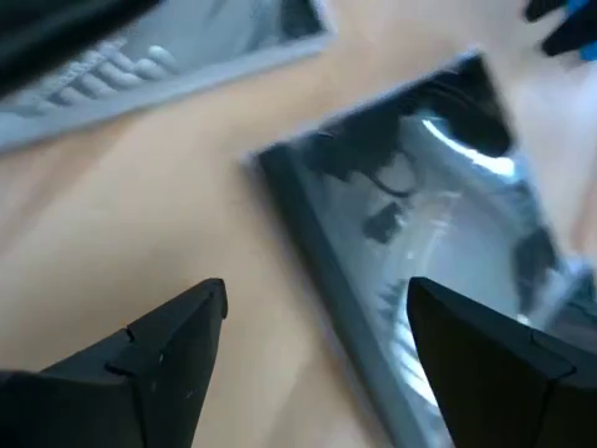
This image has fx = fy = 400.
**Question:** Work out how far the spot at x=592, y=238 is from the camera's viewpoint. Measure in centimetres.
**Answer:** 27.8 centimetres.

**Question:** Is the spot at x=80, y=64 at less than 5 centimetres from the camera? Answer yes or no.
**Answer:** No.

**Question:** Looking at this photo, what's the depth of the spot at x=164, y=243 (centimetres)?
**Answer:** 11.5 centimetres.

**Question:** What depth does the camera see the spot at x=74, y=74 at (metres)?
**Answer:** 0.106 metres.

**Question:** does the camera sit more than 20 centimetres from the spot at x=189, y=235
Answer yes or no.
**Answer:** No.

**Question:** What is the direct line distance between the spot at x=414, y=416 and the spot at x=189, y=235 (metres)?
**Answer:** 0.112 metres.

